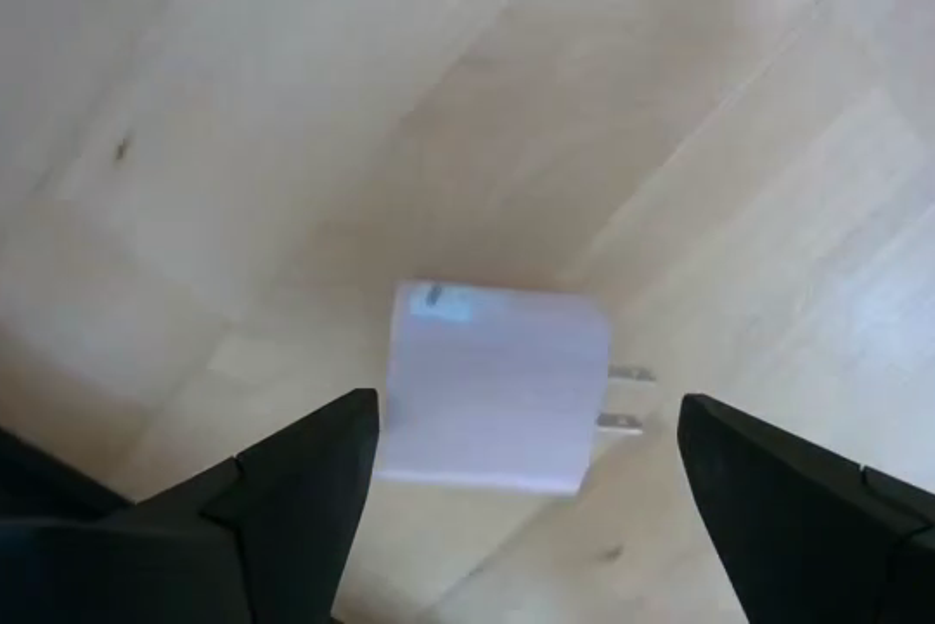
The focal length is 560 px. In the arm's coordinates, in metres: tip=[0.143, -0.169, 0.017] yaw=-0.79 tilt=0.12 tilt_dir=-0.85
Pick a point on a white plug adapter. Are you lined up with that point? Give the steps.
White plug adapter: at (496, 389)
Spot straight below the gripper: (514, 386)
Error right in the image ≈ -0.004 m
Error up in the image ≈ -0.001 m
Image right, in the arm's axes = (cos(yaw), sin(yaw)) = (cos(-0.79), sin(-0.79)) = (0.704, -0.710)
Image up, in the arm's axes = (-sin(yaw), cos(yaw)) = (0.710, 0.704)
Move = error right × image right + error up × image up = -0.004 × (0.704, -0.710) + (-0.001) × (0.710, 0.704) = (-0.004, 0.002) m
Goal = tip + move = (0.143, -0.169) + (-0.004, 0.002) = (0.139, -0.167) m
Length of the move = √((-0.004)² + 0.002²) = 0.004 m
Lined up (within 0.02 m)? 0.004 < 0.02, so yes
